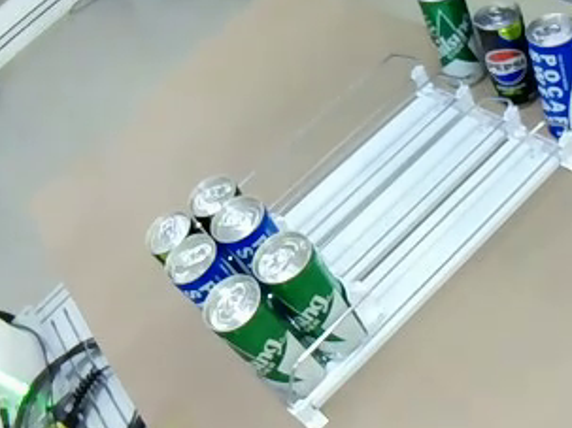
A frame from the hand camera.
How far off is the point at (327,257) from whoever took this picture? About 71.2 cm from the camera.
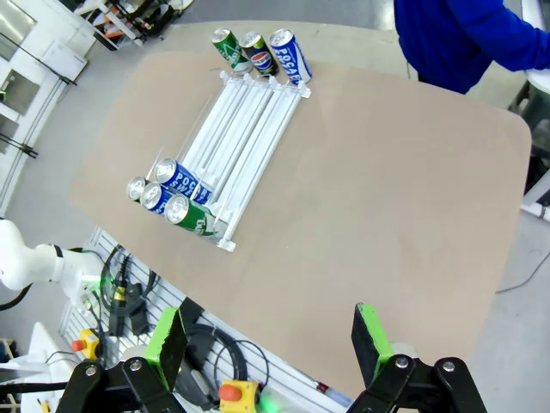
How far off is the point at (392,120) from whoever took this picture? About 55.3 cm from the camera.
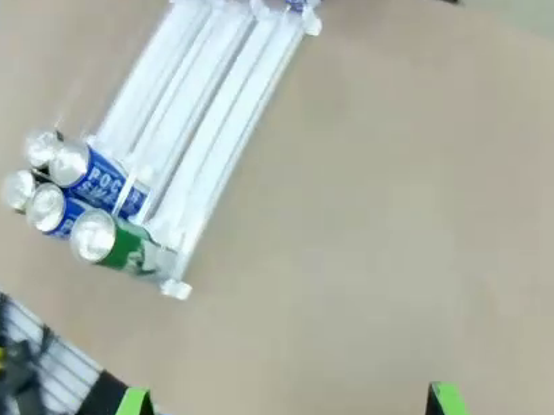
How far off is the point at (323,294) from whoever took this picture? About 51.7 cm from the camera.
